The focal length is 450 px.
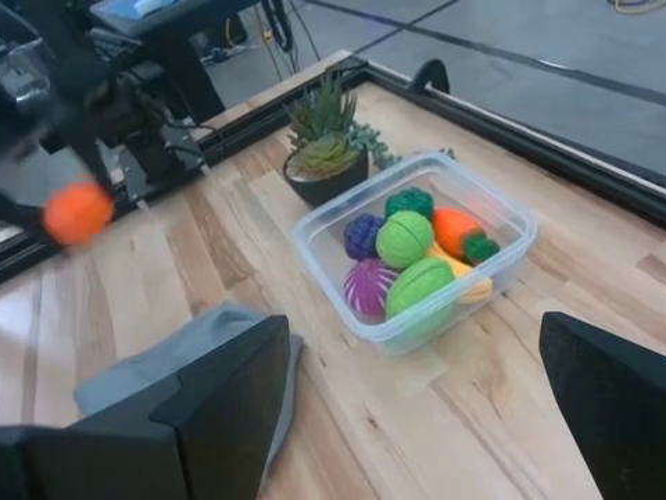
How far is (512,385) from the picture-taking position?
323 millimetres

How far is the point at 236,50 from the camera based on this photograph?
3672 millimetres

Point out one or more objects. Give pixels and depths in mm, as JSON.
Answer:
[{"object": "tupperware", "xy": [412, 250], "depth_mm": 365}]

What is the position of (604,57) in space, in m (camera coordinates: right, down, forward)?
(1.402, -0.995, 2.201)

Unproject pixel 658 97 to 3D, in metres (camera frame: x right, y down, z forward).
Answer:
(1.427, -0.668, 1.844)

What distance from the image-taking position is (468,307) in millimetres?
367

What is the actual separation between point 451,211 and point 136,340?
359mm

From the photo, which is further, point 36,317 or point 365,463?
point 36,317

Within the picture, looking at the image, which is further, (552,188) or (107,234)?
(107,234)

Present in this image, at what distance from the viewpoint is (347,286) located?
404 millimetres

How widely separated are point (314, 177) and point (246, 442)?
431mm

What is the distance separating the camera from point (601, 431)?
3.06 inches

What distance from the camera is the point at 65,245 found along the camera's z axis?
377 mm

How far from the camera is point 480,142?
542 mm

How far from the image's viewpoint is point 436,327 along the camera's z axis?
35.8cm

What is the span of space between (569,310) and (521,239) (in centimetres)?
7.4

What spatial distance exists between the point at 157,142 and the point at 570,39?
2586 millimetres

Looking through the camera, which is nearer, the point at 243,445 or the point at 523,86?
the point at 243,445
